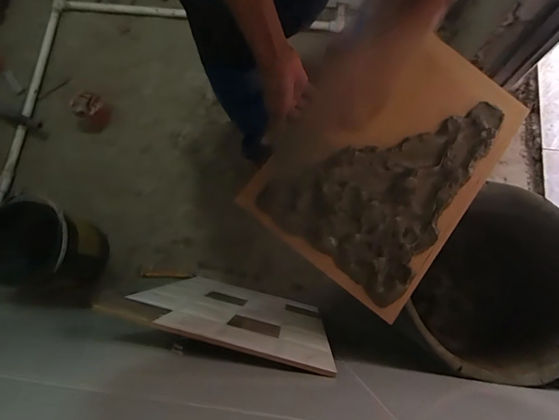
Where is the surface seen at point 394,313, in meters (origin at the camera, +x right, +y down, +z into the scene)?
(0.174, 0.157, 0.539)

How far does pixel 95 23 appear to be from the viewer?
110.7cm

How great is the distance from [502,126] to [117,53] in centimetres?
103.6

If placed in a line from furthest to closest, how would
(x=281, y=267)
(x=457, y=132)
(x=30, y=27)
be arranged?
(x=30, y=27)
(x=281, y=267)
(x=457, y=132)

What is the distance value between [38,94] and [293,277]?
915 millimetres

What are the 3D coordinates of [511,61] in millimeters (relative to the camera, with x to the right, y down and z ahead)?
(555, -356, 851)

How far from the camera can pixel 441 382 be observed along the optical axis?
54.6 cm

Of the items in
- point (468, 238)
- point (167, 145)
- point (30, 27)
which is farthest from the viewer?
point (30, 27)

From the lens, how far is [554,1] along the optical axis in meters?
0.697

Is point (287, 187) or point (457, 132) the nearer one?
point (287, 187)

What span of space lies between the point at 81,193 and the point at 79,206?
0.035 meters

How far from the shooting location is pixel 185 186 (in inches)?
37.96

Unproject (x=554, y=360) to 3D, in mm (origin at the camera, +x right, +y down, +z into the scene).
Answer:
(419, 230, 542)

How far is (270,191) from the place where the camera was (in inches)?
21.48

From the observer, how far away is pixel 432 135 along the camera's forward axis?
58.6 centimetres

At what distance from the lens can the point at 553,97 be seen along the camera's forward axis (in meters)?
0.954

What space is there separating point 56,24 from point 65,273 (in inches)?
31.27

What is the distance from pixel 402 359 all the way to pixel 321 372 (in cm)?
30.9

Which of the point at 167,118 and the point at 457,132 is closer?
the point at 457,132

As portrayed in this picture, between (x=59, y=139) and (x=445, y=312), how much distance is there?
107.8 centimetres

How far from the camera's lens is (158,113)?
39.82 inches

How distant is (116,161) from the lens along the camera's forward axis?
0.975 metres
